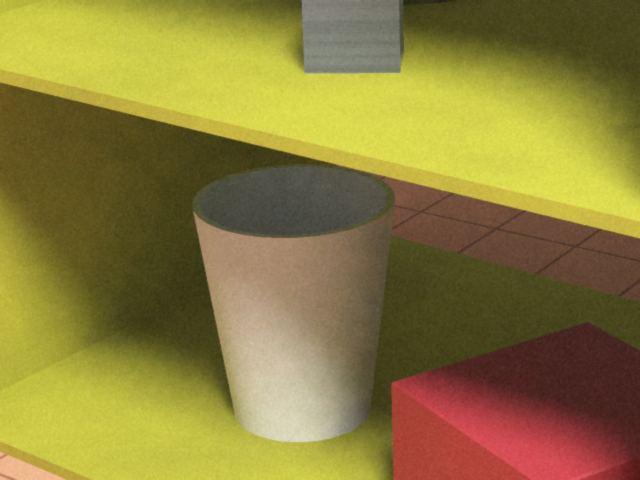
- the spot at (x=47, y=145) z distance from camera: 76.3 cm.
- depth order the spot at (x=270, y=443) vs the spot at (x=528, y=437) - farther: The spot at (x=270, y=443).
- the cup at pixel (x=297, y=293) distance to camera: 68.8 cm.
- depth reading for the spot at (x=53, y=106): 76.1 cm.
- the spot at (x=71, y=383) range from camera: 77.7 cm.
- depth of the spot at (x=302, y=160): 90.1 cm.
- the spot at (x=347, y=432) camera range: 72.8 cm.
